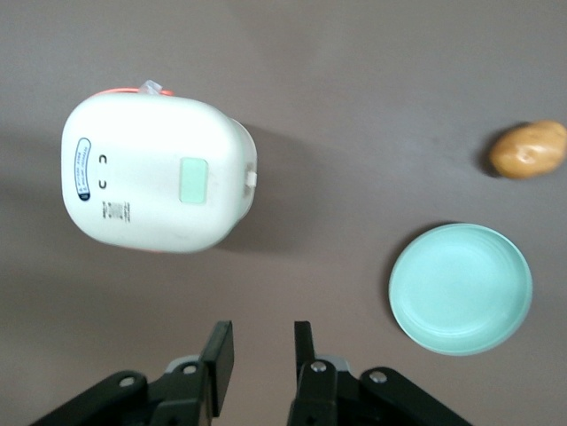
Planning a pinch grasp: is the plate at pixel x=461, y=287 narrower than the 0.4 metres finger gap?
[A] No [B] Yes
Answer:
B
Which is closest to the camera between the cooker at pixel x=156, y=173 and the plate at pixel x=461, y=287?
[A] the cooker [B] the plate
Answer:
A
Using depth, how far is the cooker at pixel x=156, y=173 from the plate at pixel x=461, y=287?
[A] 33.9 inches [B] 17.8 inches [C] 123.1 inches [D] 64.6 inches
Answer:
B
